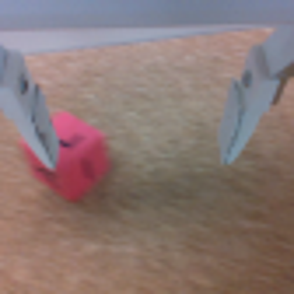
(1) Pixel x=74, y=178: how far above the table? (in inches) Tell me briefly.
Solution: Its height is 0.9 in.
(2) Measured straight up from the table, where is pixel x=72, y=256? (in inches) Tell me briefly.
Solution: Its height is 0.0 in.
